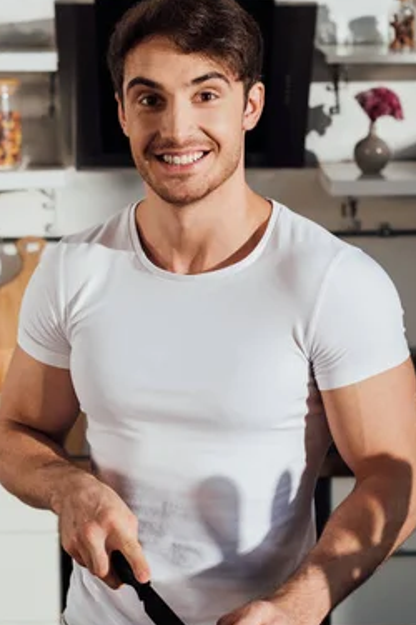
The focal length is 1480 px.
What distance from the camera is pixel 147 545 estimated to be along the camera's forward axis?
7.35 feet

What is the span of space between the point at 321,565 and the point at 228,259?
0.49 meters

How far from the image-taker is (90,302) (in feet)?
7.47

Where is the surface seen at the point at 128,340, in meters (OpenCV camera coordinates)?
(-0.12, 0.04, 2.22)

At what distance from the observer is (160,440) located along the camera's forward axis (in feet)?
7.29

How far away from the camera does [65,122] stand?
409cm

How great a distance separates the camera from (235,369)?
7.18 feet

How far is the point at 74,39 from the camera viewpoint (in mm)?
3941

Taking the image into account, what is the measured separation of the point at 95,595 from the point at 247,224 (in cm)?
61

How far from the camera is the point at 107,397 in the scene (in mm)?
2249

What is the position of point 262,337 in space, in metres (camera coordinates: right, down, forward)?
(0.08, 0.04, 2.19)

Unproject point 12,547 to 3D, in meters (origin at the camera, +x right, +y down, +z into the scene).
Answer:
(-0.48, 0.57, 3.64)

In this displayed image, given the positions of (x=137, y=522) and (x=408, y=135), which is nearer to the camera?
(x=137, y=522)

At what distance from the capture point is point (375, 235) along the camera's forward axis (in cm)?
421

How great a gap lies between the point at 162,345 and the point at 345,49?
2001mm

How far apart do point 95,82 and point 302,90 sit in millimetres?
550

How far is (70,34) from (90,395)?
74.2 inches

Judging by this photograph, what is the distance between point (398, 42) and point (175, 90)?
191 cm

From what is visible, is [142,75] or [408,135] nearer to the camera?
[142,75]

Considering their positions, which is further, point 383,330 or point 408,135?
point 408,135

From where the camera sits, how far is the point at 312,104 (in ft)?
13.6
